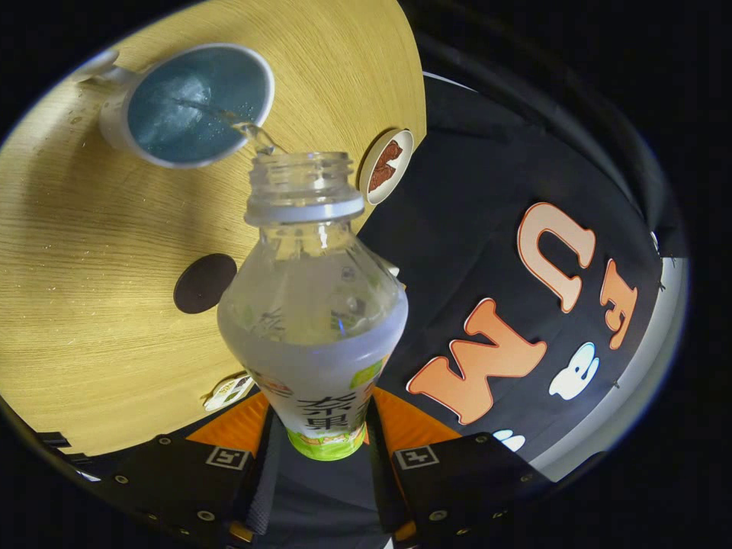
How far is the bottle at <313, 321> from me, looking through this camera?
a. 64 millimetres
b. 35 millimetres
a

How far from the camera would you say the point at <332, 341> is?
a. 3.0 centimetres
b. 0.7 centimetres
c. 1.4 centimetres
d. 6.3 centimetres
d

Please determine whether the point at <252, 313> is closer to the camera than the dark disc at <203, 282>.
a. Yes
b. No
a

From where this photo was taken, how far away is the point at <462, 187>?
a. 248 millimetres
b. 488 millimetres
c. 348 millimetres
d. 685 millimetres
d

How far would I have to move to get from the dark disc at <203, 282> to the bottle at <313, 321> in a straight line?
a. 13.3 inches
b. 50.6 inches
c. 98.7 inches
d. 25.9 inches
a

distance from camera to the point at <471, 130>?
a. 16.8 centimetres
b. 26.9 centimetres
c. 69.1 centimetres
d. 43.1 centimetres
c

